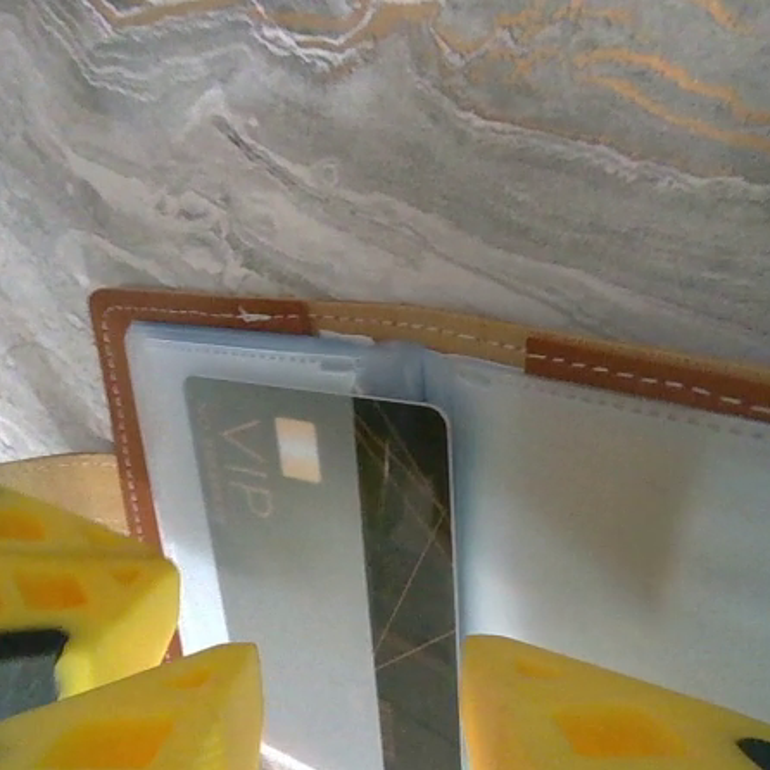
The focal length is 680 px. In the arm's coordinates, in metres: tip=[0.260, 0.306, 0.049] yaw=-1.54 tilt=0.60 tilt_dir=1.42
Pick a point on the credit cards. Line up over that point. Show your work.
Credit cards: at (320, 589)
Spot straight below the gripper: (446, 581)
Error right in the image ~ -0.026 m
Error up in the image ~ -0.011 m
Image right, in the arm's axes = (cos(yaw), sin(yaw)) = (cos(-1.54), sin(-1.54)) = (0.031, -1.000)
Image up, in the arm's axes = (-sin(yaw), cos(yaw)) = (1.000, 0.031)
Move = error right * image right + error up * image up = -0.026 * (0.031, -1.000) + (-0.011) * (1.000, 0.031) = (-0.012, 0.026) m
Target = tip + move = (0.260, 0.306) + (-0.012, 0.026) = (0.248, 0.332) m
Length of the move = sqrt((-0.012)**2 + 0.026**2) = 0.029 m
Lined up before moving (within 0.02 m)? 0.029 >= 0.02, so no
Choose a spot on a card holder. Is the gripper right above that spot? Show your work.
Card holder: at (663, 520)
Spot straight below the gripper: (446, 581)
Error right in the image ~ 0.032 m
Error up in the image ~ 0.017 m
Image right, in the arm's axes = (cos(yaw), sin(yaw)) = (cos(-1.54), sin(-1.54)) = (0.031, -1.000)
Image up, in the arm's axes = (-sin(yaw), cos(yaw)) = (1.000, 0.031)
Move = error right * image right + error up * image up = 0.032 * (0.031, -1.000) + 0.017 * (1.000, 0.031) = (0.018, -0.031) m
Target = tip + move = (0.260, 0.306) + (0.018, -0.031) = (0.278, 0.275) m
Length of the move = sqrt(0.018**2 + (-0.031)**2) = 0.036 m
Lined up (within 0.02 m)? 0.036 >= 0.02, so no
